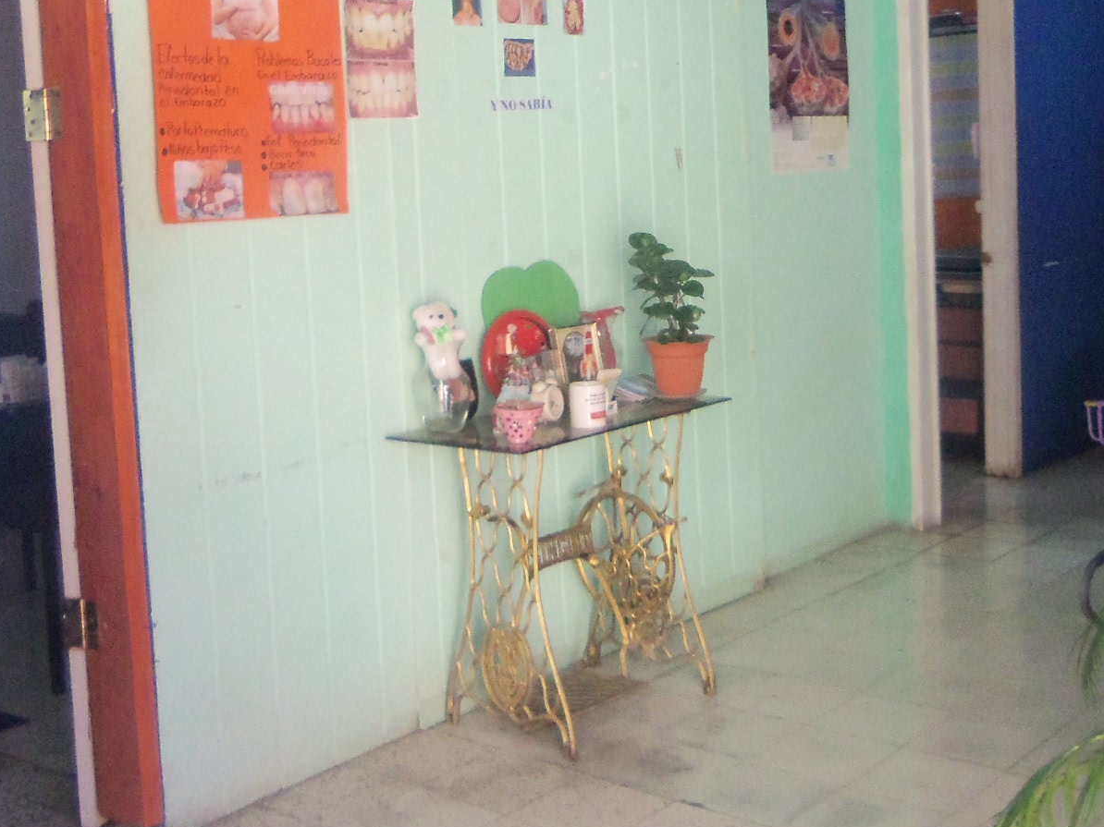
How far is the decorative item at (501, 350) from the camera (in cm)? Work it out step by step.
Edges: (546, 322), (485, 384)
True span ~ 22.4 cm
Span in the image = sqrt((546 - 485)**2 + (384 - 322)**2) = 87 px
Focal length ~ 1530 px
Depth = focal length * true span / span in the image = 1530 * 22.4 / 87 = 393.9 cm
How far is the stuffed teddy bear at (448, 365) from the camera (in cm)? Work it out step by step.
Edges: (435, 301), (456, 428)
True span ~ 31.1 cm
Span in the image = sqrt((456 - 435)**2 + (428 - 301)**2) = 129 px
Depth = focal length * true span / span in the image = 1530 * 31.1 / 129 = 368.9 cm
